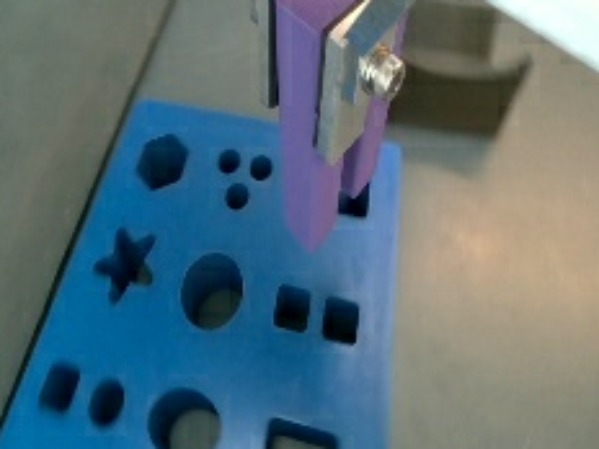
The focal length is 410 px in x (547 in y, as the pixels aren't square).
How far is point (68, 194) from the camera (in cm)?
35.4
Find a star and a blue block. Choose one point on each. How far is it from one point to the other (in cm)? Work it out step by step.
Star: pixel (125, 267), depth ≈ 31.7 cm
Blue block: pixel (187, 207), depth ≈ 30.8 cm
Offset across the image ≈ 6.2 cm
Depth offset = 31.7 - 30.8 = 0.9 cm
Total distance = sqrt(offset across the image^2 + depth offset^2) = sqrt(6.2^2 + 0.9^2) = 6.3 cm
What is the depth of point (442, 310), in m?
0.317
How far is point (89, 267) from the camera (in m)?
0.290
